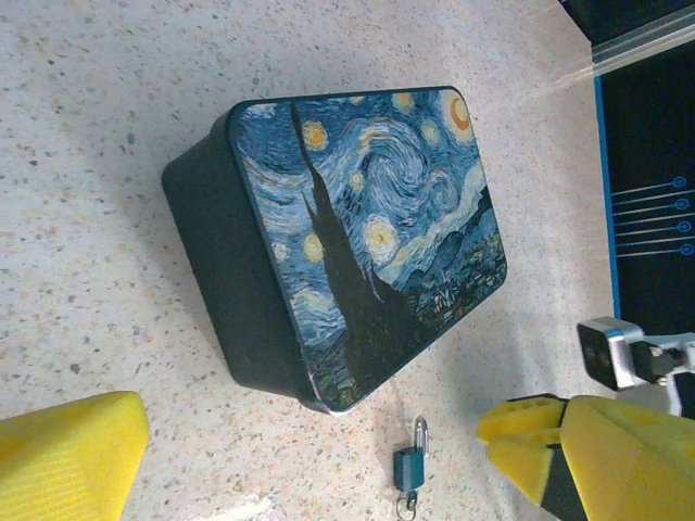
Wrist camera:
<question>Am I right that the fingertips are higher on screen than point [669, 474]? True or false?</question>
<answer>True.</answer>
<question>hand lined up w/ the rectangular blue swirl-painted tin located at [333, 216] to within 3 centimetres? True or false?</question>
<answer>True.</answer>
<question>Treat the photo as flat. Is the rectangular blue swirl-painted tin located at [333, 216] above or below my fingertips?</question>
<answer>Above.</answer>
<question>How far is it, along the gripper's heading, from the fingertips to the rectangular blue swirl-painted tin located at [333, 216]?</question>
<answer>10.1 centimetres.</answer>
